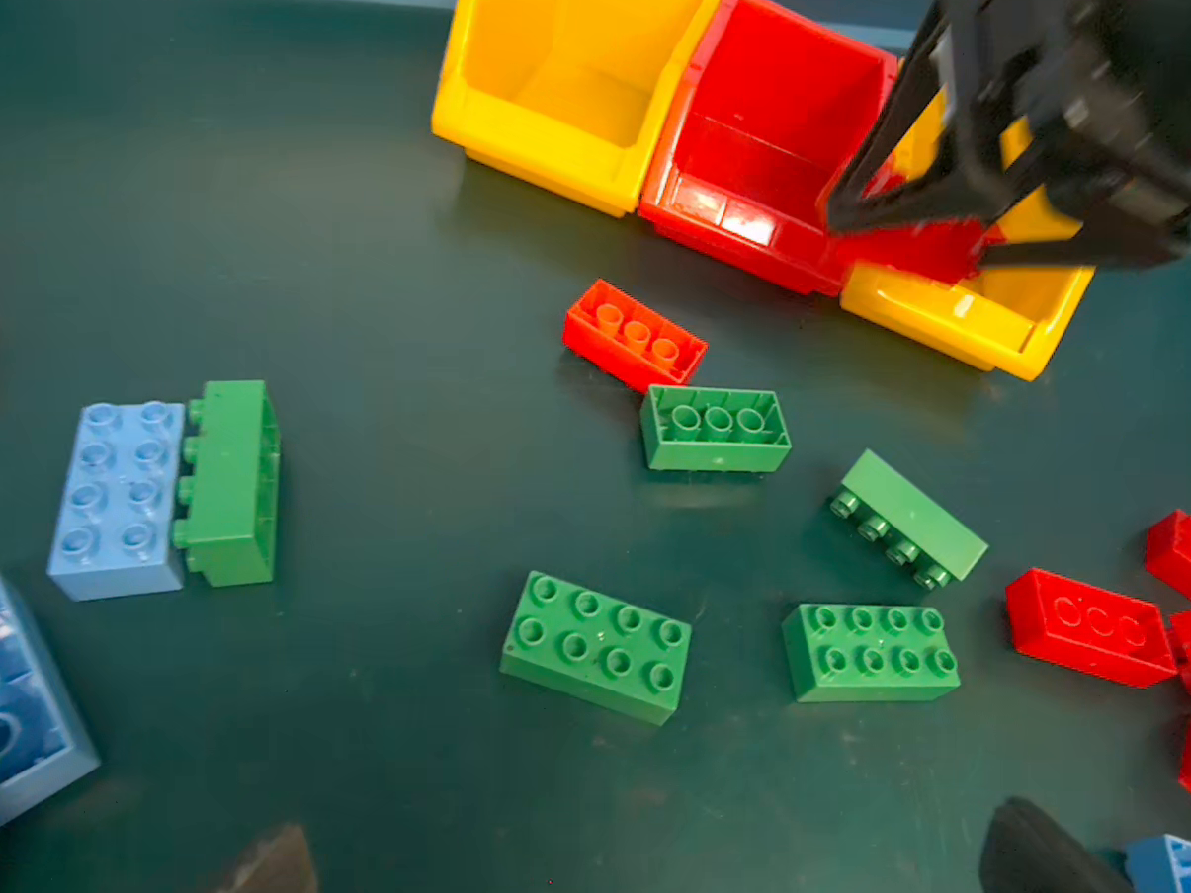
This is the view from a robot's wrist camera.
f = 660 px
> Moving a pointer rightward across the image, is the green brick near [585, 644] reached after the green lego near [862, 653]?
no
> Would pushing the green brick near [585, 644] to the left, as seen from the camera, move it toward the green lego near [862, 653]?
no
